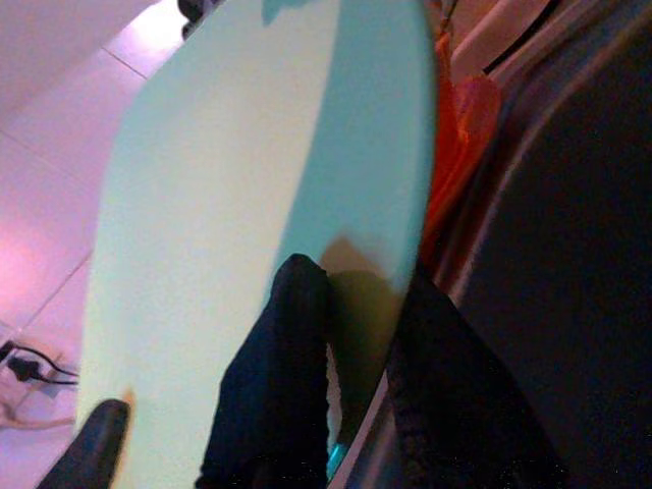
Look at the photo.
Need to know if the spot at pixel [281, 250] is further from the camera than the spot at pixel [637, 18]. Answer yes or no. -> no
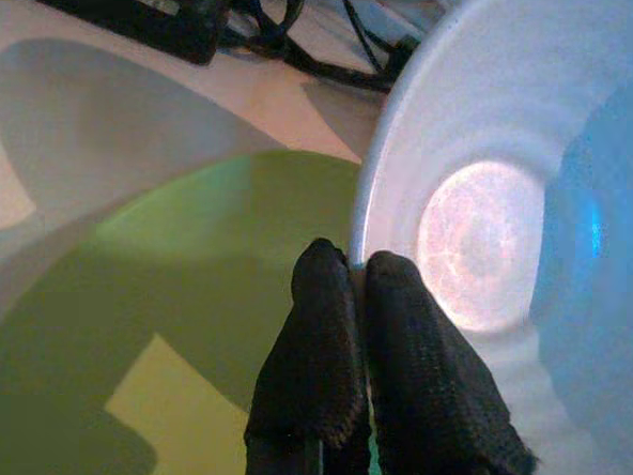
Need to know if the spot at pixel [539, 345] is further from the camera than the spot at pixel [431, 51]. Answer yes or no. -> yes
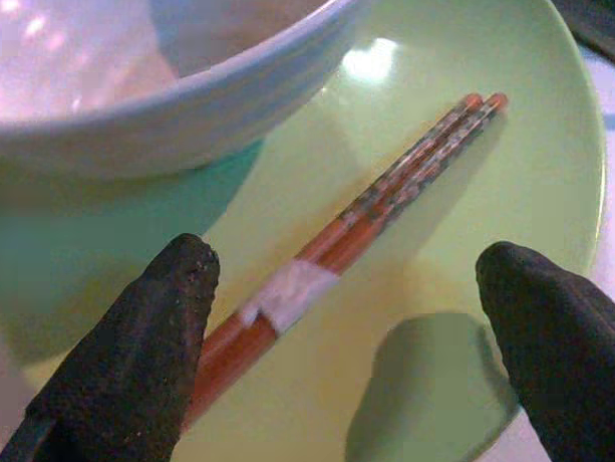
Need to know if the spot at pixel [509, 133] is further from the camera than the spot at pixel [416, 368]. Answer yes or no. -> yes
